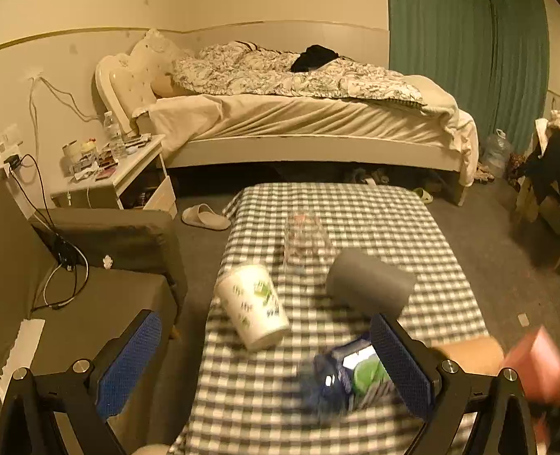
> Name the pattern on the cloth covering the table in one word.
Checked
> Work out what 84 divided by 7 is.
84 divided by 7 is 12.
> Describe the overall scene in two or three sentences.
A table with a patterned cloth stands in the middle of a room, with several cups and other items on it and the gripper's jaws in the foreground. Behind it is a bed with rumpled bedding, beside a small cabinet cluttered with items. There is a sofa on the left and a curtain at the back right.
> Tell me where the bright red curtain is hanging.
The curtain is green, at the back right.
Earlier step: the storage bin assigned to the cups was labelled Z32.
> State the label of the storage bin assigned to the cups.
Z32
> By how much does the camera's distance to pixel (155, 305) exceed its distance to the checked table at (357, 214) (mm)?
105 mm
